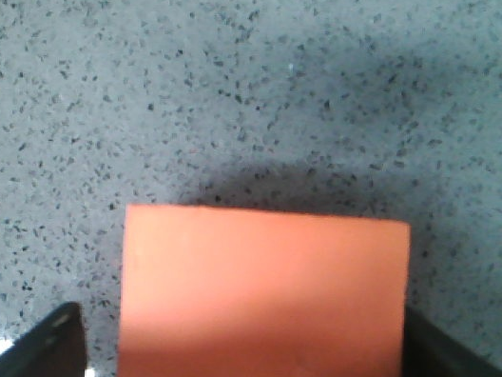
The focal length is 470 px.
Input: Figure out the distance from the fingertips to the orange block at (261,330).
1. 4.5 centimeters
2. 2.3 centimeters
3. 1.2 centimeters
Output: 2
